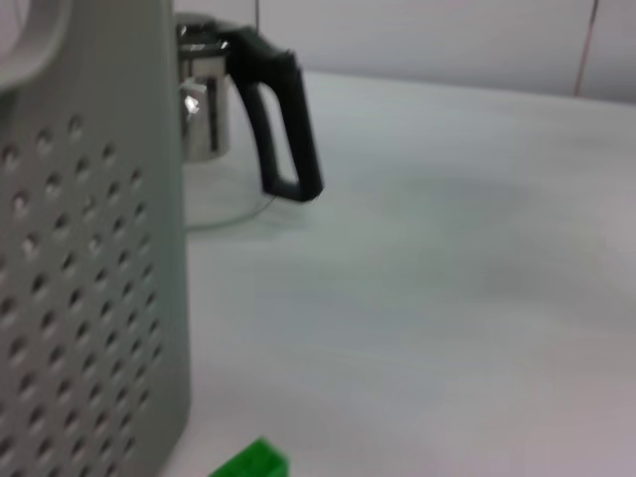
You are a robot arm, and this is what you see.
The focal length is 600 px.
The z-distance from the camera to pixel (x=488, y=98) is 67.1cm.
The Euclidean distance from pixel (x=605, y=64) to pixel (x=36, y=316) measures 70.2cm.
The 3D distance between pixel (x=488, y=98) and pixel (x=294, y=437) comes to 52.6cm.
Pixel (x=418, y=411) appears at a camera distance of 26.1cm.
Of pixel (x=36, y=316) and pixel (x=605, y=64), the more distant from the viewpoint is pixel (x=605, y=64).
